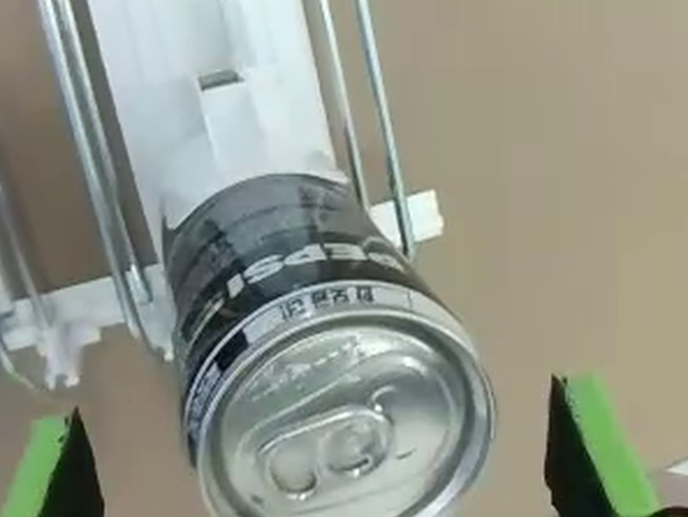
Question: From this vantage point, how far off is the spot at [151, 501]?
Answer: Close to 30.8cm.

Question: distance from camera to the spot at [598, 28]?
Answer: 28.7cm or so.

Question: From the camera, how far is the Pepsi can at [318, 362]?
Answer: Looks like 13.7cm.

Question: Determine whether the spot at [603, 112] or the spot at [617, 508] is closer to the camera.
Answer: It's the spot at [617, 508].

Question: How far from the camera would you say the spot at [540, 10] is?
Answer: It's about 28.0cm away.

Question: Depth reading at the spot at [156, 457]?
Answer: 30.2cm from the camera.

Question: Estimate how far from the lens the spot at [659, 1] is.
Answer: I'd say 29.0cm.

